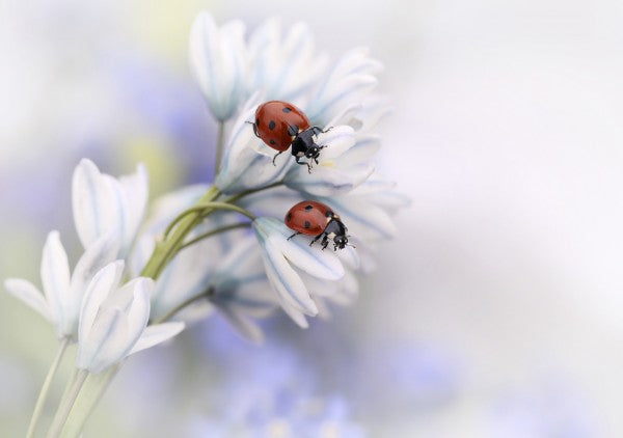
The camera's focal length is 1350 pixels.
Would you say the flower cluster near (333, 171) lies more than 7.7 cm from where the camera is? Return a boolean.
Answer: true
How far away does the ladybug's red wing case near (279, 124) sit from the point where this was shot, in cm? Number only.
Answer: 12.2
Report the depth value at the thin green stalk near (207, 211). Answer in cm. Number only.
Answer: 12.7
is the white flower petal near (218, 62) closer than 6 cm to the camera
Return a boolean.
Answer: false
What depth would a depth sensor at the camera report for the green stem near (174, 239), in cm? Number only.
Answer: 12.5
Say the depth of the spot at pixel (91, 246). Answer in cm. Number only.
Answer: 12.2
